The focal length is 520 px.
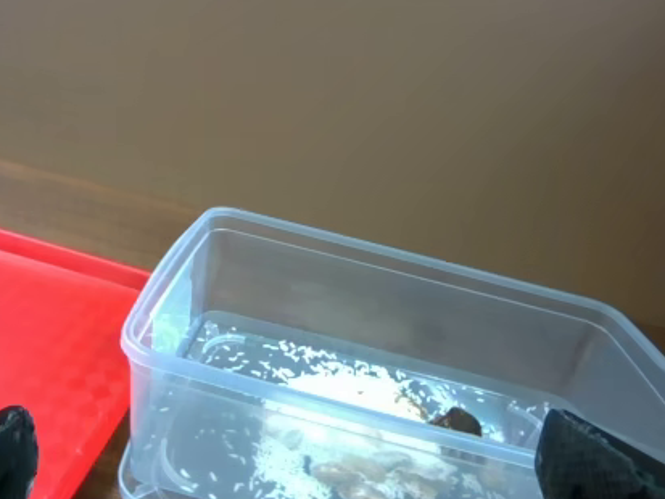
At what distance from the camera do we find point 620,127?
0.55 m

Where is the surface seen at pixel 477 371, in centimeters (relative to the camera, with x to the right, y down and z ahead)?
(11.6, 9.8, 43.4)

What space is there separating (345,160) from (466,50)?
0.540 feet

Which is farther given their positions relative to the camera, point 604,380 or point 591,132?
point 591,132

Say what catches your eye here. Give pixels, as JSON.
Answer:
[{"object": "clear tub", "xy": [421, 300]}]

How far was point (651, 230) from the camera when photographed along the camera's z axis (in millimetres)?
598

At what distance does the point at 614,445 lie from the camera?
80mm

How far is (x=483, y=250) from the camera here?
622mm

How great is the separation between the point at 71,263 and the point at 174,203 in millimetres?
197

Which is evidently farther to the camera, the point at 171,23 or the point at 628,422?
the point at 171,23

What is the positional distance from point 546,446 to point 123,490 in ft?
0.81

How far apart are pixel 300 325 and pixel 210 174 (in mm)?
258

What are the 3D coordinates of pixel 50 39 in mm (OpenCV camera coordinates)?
(-313, -234, 548)

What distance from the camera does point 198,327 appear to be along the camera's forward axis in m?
0.41

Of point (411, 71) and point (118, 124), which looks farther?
point (118, 124)

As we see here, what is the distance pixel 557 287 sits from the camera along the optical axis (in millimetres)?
635

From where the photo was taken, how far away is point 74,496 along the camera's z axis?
261 mm

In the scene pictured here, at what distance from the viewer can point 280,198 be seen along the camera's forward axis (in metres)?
0.61
